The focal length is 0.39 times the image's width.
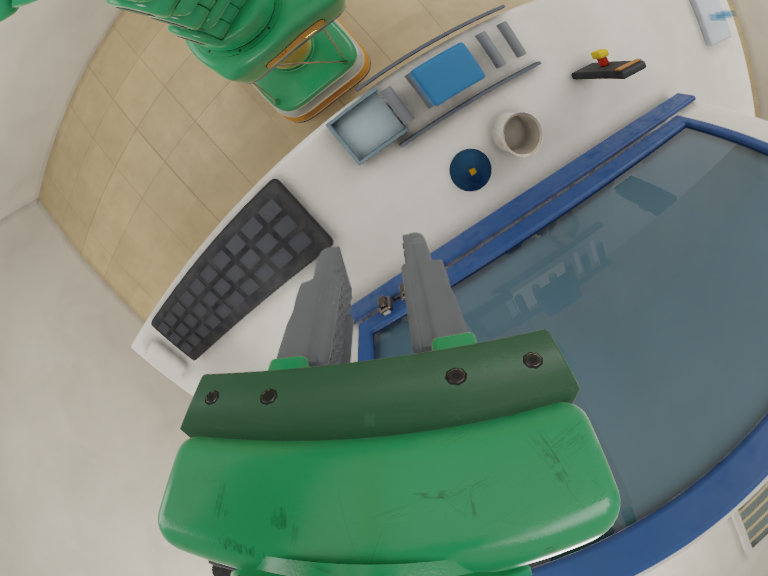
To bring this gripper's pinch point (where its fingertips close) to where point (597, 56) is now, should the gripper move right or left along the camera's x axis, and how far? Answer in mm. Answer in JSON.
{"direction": "right", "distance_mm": 491}

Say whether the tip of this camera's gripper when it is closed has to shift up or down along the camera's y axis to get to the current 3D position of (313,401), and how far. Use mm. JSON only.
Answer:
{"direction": "down", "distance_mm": 37}

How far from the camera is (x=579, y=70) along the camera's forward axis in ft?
1.62

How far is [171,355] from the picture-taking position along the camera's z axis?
93.6 centimetres

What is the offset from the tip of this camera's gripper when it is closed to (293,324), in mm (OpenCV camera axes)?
(-27, 25, -53)

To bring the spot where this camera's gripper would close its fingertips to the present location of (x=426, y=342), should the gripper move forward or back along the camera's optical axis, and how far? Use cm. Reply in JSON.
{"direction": "back", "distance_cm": 6.9}

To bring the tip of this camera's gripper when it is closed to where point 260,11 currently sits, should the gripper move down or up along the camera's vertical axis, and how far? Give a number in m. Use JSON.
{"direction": "up", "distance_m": 0.448}

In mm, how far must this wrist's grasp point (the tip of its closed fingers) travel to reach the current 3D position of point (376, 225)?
607

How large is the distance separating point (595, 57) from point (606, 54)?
3.0cm

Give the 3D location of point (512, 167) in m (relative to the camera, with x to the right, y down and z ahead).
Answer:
(0.326, -0.306, 0.666)

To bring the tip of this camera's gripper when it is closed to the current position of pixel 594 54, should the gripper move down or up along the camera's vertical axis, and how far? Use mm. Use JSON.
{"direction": "up", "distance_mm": 523}

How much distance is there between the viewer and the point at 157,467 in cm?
128.1

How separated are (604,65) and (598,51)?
37mm

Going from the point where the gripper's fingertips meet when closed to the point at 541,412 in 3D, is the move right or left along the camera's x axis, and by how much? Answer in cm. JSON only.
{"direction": "right", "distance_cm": 3.5}

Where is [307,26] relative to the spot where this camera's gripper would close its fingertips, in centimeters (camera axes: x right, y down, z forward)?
(-14.5, -49.8, 25.7)

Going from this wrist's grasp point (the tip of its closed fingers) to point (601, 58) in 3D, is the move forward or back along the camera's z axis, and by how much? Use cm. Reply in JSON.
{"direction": "forward", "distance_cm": 24.9}

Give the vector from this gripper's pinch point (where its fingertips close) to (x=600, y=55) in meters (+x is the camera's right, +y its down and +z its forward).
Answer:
(0.493, -0.512, 0.243)

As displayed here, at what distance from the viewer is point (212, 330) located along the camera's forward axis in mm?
863

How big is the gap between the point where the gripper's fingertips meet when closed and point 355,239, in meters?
0.62

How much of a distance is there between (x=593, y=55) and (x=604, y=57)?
28mm
